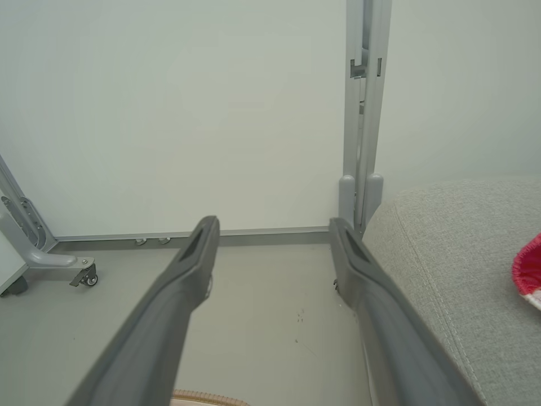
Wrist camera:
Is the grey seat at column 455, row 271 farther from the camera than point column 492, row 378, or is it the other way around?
grey seat at column 455, row 271

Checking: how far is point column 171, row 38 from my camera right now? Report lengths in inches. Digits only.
22.4

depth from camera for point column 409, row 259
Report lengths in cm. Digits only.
33.1

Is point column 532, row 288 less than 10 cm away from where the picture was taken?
No

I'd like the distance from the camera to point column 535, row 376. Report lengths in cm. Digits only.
19.0

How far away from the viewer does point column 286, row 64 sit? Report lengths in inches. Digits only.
23.0

